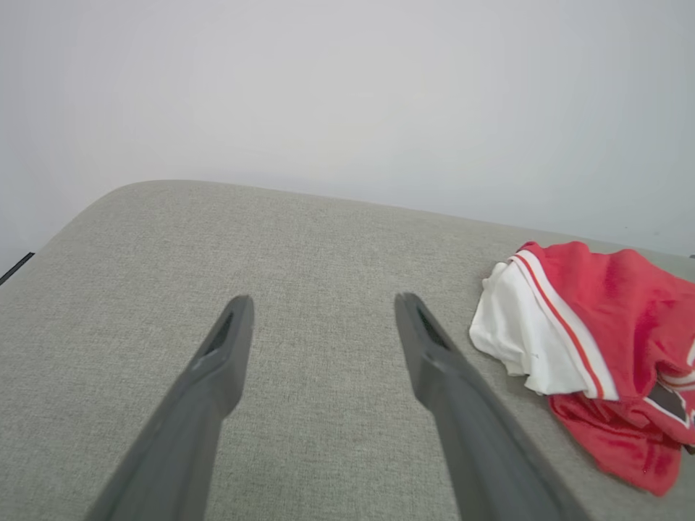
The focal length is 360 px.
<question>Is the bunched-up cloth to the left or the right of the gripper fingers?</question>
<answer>Right</answer>
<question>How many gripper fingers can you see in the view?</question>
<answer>There are two gripper fingers.</answer>
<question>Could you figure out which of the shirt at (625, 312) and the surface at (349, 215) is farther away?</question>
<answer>surface at (349, 215)</answer>
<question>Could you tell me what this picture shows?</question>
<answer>A crumpled red and white piece of fabric lies on a grey textured surface in front of a pale wall, with two dark gripper fingers reaching in from the bottom.</answer>
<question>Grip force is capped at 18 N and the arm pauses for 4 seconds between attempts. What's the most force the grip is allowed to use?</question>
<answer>18 N</answer>
